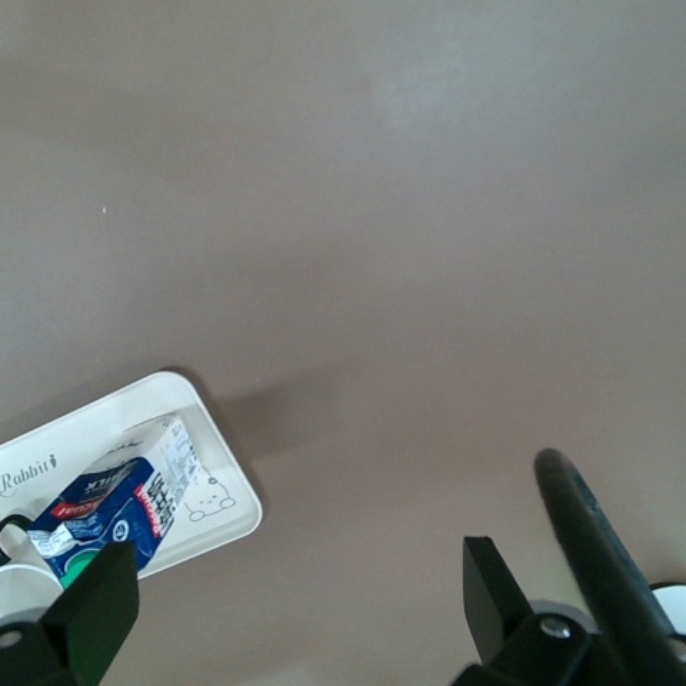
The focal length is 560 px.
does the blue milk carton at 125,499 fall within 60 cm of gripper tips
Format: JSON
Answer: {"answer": true}
